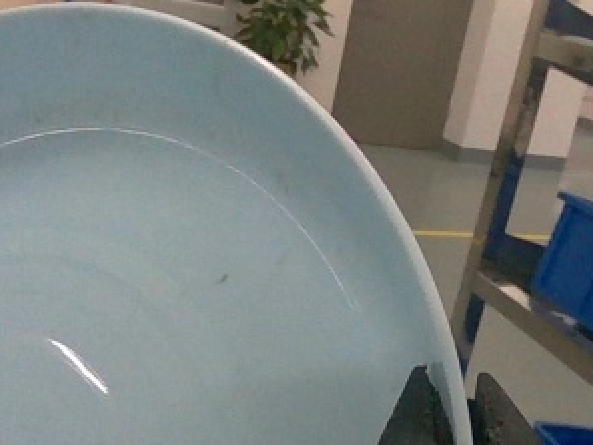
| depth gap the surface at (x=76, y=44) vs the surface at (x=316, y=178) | 0.02 meters |
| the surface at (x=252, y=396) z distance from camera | 0.12 meters |
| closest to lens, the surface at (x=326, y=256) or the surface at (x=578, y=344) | The surface at (x=326, y=256) |
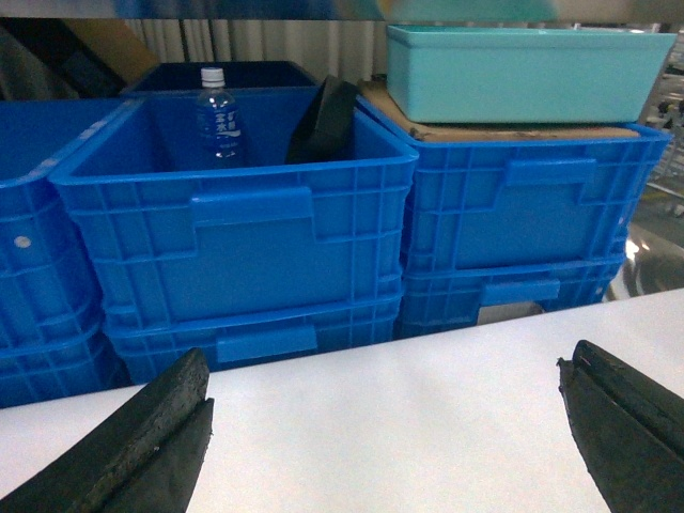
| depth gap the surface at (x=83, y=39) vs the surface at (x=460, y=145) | 0.57 meters |
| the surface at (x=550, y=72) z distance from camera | 0.50 meters |
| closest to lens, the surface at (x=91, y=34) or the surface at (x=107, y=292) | The surface at (x=107, y=292) |
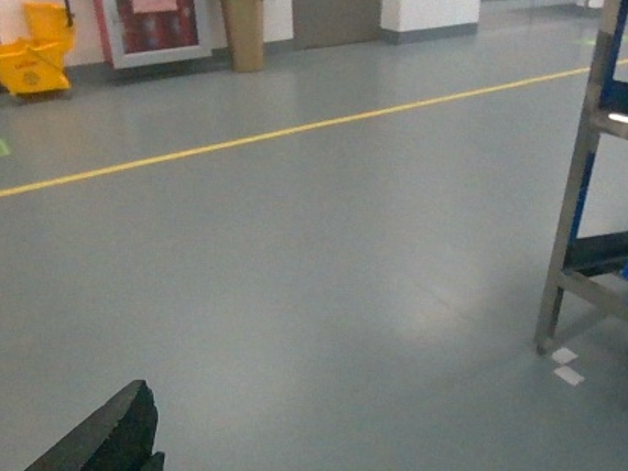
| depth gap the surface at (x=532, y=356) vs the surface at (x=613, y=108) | 0.32 meters |
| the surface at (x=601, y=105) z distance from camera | 1.31 meters |
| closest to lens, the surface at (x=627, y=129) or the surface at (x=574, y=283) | The surface at (x=627, y=129) |
